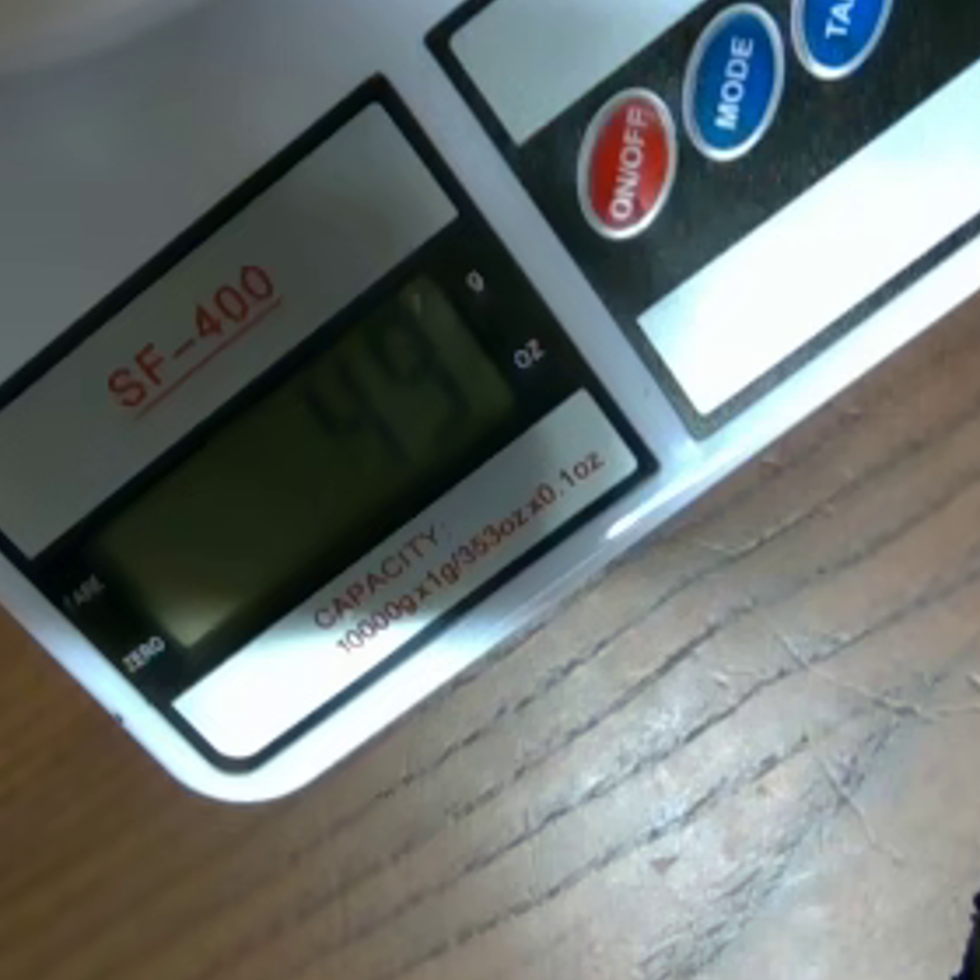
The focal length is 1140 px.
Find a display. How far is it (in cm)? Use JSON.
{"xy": [341, 449], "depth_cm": 13.6}
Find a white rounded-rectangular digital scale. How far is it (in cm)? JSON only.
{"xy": [295, 309], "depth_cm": 13.0}
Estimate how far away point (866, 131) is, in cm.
12.9
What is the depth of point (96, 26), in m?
0.113
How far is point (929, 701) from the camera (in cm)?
16.6
